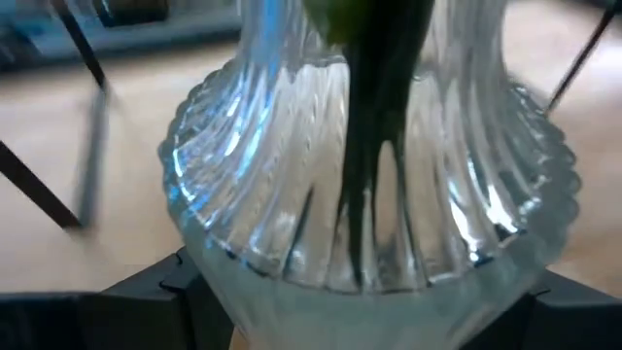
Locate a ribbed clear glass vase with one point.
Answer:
[369,195]

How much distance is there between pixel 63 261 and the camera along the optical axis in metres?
0.20

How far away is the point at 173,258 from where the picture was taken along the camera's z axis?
0.07 m

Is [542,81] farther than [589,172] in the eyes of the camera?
Yes

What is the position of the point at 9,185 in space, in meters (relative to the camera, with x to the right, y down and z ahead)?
(-0.226, 0.006, 0.232)

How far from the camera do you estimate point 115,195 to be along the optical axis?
0.755 feet

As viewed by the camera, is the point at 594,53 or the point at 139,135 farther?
the point at 594,53

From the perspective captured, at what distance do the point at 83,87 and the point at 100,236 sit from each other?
0.19 m

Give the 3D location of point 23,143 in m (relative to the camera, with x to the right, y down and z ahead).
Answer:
(-0.242, -0.029, 0.261)

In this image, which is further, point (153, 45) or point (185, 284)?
point (153, 45)

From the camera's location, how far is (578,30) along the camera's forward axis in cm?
40.3

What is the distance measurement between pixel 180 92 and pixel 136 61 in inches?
3.42

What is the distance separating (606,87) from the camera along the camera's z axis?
32.6cm

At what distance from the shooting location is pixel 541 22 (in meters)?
0.42

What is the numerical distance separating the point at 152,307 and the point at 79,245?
0.650 ft

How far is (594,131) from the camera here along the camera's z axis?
0.28m

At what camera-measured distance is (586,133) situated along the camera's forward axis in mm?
281

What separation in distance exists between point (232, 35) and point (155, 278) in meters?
0.40
